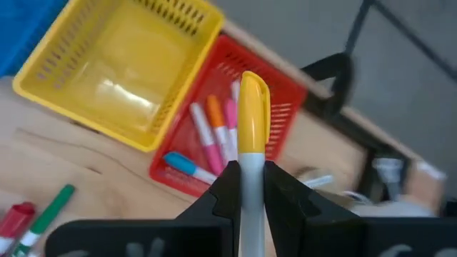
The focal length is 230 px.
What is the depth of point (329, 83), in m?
0.327
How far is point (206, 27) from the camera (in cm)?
24.6
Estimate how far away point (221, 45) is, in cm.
23.5
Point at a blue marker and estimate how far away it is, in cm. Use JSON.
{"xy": [175, 159], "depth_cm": 24.8}
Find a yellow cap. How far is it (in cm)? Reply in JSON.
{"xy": [254, 92], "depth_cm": 10.5}
